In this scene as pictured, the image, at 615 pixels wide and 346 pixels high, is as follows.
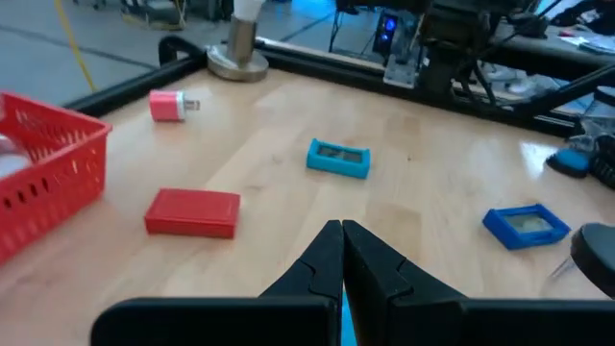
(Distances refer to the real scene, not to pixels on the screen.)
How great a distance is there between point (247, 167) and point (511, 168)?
1.007 ft

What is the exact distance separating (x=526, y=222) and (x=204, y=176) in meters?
0.29

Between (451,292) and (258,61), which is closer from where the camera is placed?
(451,292)

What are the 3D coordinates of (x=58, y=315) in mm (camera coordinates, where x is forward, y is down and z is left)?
(164, 74, 134)

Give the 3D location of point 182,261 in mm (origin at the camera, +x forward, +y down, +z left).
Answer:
(202, 56, 83)

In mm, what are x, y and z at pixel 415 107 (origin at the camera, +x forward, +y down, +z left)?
(479, -106, -163)

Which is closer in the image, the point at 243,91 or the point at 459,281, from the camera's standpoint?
the point at 459,281

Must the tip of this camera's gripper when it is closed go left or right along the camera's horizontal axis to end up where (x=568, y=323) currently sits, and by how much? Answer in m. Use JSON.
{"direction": "right", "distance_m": 0.019}

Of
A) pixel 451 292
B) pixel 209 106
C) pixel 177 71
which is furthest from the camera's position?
pixel 177 71

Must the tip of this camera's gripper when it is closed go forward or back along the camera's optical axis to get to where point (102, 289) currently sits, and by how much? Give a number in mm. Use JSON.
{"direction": "forward", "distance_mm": 70}

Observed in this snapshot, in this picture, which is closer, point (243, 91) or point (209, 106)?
point (209, 106)

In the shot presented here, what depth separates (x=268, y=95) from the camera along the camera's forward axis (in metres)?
0.44

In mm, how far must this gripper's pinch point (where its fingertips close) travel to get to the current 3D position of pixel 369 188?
192

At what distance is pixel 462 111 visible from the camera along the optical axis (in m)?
0.48

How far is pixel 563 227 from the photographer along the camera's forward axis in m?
0.26

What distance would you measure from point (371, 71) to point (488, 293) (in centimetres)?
41.0

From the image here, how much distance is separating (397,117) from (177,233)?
1.096 ft

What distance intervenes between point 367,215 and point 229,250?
0.385 ft

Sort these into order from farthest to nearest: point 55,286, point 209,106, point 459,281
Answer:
point 209,106, point 459,281, point 55,286

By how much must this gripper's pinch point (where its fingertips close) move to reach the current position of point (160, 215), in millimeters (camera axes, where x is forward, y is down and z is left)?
(102, 8, 112)

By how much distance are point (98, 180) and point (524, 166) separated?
0.44 meters

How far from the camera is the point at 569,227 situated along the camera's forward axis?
0.26 m

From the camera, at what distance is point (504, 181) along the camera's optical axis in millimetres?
342

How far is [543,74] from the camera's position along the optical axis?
741 mm

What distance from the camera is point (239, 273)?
201mm

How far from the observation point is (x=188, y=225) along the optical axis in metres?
0.21

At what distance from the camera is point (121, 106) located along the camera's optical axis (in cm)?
35.2
